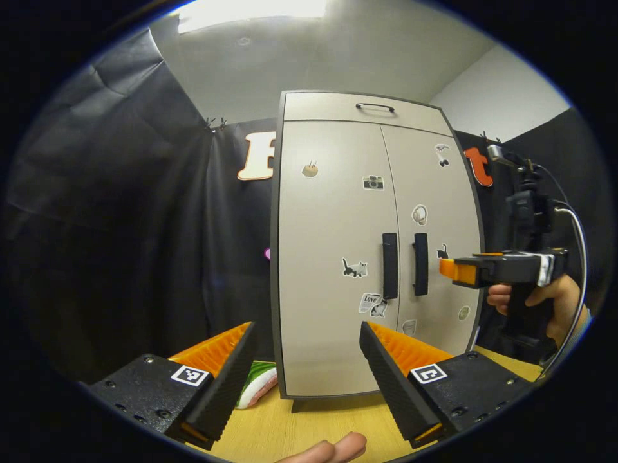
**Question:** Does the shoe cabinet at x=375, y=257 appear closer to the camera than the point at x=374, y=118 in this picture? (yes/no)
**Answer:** Yes.

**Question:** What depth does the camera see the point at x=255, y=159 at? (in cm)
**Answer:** Looks like 89.5 cm.

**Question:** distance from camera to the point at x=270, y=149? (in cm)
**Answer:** 90.1 cm.

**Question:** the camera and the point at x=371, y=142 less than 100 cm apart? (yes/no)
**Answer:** Yes.

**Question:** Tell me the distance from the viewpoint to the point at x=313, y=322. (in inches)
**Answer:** 14.8 in from the camera.

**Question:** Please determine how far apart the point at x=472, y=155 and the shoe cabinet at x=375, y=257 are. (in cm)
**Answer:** Looks like 100.8 cm.

